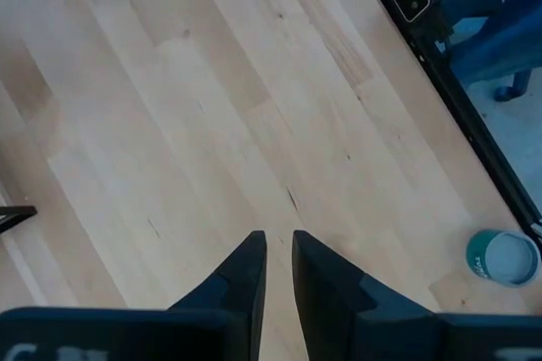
The left/right displacement of the teal can at <502, 254> relative to the tool tip is 28.9 centimetres to the right.
The along-axis distance from the fingertips to the black frame rail at <14, 214> works out to 23.2 centimetres.
Along the gripper's pointing direction, the teal can at <502, 254> lies ahead of the fingertips by 23.7 centimetres.
To bring the jaws onto the teal can at <502, 254> vertically in the wrist view, the gripper should travel 14.9 centimetres down.
Relative to the jaws, the side-to-side position of the black frame rail at <14, 214> is 26.6 centimetres to the left.
